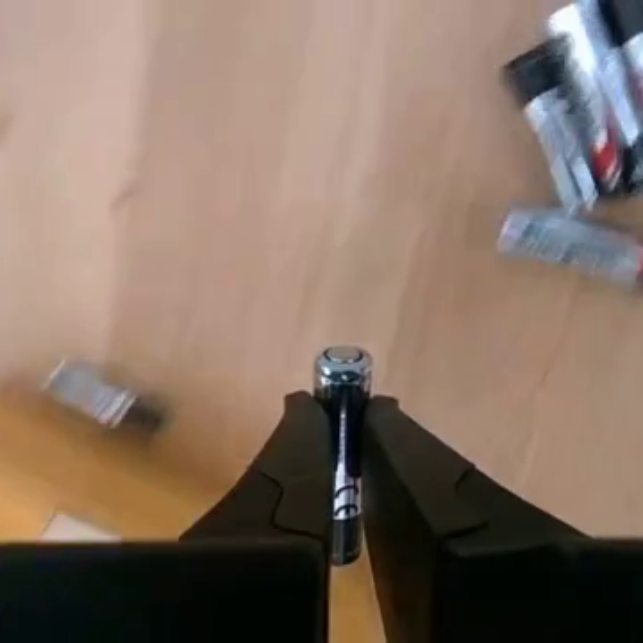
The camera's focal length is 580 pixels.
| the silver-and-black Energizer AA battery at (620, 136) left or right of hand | Right. |
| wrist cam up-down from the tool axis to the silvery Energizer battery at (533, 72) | 0.066 m up. |
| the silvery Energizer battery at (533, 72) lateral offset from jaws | 0.050 m to the right. |
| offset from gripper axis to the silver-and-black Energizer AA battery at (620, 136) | 0.070 m to the right, then 0.051 m up. |
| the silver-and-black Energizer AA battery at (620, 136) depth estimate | 0.144 m. |
